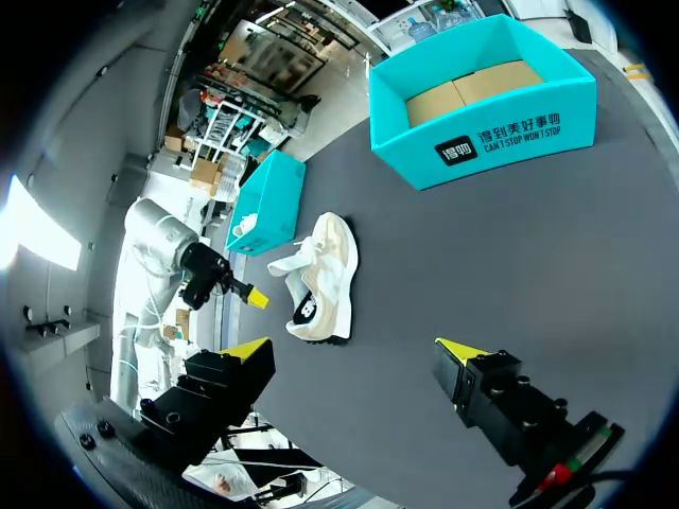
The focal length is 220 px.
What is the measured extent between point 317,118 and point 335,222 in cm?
303.7

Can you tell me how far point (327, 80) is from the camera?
3.031 meters

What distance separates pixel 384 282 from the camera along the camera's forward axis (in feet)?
1.358

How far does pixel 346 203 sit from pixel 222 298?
3.965ft

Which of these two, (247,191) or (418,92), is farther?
(247,191)

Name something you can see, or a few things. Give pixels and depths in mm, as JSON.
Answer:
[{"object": "sneaker", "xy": [324, 274], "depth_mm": 428}]

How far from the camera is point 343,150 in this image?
61.6cm

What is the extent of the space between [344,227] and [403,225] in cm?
13.3

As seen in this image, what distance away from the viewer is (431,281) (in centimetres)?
34.9

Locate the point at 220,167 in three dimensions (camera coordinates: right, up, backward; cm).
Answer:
(-178.0, 125.2, -238.3)

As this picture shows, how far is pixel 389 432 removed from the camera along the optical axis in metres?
0.322

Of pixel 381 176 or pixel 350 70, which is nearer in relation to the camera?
pixel 381 176

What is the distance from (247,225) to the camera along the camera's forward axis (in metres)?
0.752

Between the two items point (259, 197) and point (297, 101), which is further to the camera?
point (297, 101)

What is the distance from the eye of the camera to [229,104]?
2.265 meters

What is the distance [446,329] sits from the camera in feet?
1.022

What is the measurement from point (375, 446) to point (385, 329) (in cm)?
25.6

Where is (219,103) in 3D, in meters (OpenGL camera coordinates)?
(-1.968, 2.301, -2.183)
